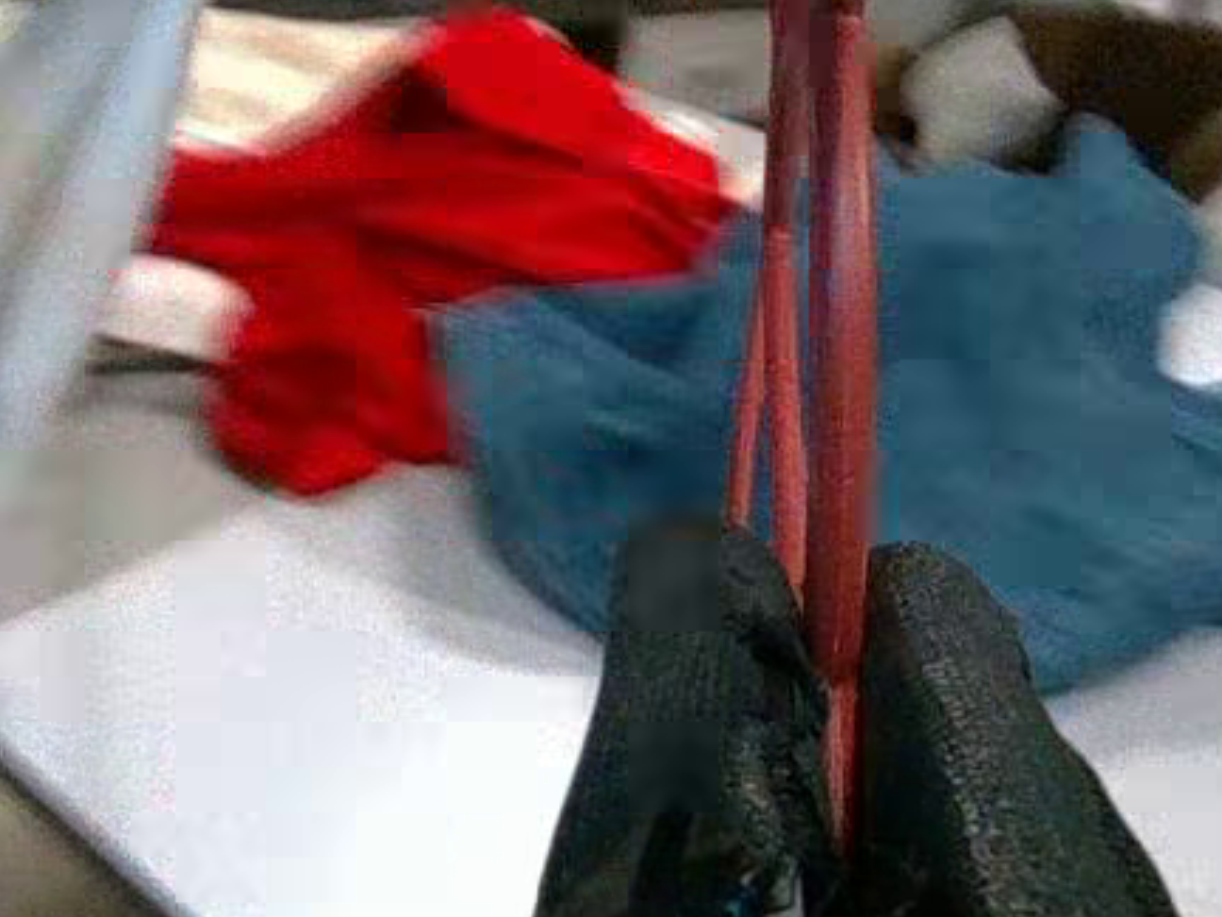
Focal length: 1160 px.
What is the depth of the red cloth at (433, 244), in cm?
42.2
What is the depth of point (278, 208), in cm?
38.1
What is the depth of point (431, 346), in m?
0.382
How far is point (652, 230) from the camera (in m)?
0.413
